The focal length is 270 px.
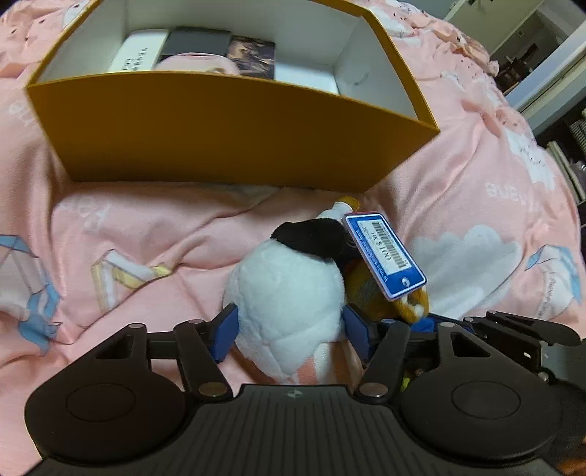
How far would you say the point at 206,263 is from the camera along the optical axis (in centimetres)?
19.9

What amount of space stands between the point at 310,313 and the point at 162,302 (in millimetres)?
112

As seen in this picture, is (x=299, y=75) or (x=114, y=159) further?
(x=299, y=75)

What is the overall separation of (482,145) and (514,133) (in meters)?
0.219

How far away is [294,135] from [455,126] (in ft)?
0.722

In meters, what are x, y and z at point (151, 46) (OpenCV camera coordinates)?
(-0.156, -0.217, 0.210)

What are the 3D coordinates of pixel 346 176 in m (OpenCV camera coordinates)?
(0.047, -0.061, 0.241)

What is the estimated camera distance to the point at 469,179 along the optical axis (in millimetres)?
227

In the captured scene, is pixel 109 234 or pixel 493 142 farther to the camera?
pixel 493 142

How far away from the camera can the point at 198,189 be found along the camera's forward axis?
0.213 metres

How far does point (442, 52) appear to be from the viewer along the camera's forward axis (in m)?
0.641

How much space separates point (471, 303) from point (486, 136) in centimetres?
23.5

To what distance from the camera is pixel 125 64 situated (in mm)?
193

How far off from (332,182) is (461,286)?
15.6cm

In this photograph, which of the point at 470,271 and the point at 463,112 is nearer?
the point at 470,271

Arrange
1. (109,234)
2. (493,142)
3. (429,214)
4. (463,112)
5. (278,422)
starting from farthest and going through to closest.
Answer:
(463,112), (493,142), (429,214), (109,234), (278,422)

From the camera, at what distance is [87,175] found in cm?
16.9

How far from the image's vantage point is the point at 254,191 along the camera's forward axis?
23.9 cm

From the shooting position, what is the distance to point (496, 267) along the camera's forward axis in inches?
8.00

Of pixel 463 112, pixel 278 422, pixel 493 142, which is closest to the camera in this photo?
pixel 278 422

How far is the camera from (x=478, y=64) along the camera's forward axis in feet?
2.622

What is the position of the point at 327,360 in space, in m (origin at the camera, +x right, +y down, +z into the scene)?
(0.017, 0.061, 0.134)

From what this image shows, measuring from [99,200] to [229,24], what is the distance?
25.7cm
